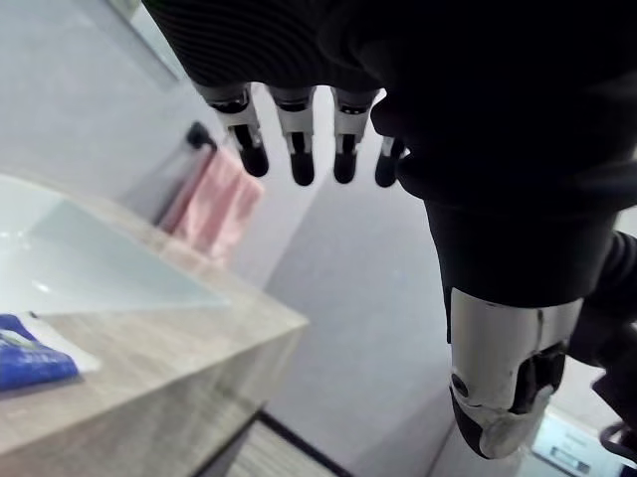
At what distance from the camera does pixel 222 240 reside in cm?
95.4

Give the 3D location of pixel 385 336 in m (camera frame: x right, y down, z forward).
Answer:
(0.233, 0.345, 1.190)

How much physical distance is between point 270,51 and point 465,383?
9.4 cm

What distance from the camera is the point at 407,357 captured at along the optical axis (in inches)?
46.37

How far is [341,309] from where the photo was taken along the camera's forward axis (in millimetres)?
1212

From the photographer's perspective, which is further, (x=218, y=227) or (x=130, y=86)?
(x=218, y=227)

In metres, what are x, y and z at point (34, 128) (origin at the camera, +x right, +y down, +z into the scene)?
(-0.451, -0.186, 0.462)

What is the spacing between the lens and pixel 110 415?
0.132 m

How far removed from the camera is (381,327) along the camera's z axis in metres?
1.192

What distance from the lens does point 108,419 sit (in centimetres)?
13.1

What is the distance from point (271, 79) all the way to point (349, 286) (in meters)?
1.142

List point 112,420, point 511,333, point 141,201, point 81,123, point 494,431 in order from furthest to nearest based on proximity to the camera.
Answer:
point 141,201, point 81,123, point 112,420, point 494,431, point 511,333

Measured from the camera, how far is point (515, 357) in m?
0.063

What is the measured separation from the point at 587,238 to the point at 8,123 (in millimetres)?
658

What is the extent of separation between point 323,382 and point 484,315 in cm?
126.4

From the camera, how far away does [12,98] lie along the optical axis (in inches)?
16.75

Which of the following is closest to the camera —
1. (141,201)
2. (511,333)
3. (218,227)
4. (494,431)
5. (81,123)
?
(511,333)

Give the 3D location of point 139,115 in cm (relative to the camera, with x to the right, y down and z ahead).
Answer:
(-37.7, -27.0, 61.0)

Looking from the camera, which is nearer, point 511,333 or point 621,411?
point 511,333

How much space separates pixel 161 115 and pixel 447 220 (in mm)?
760

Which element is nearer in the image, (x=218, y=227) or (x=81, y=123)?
(x=81, y=123)

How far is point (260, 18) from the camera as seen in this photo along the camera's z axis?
2.53 inches

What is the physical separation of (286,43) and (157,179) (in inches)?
29.87
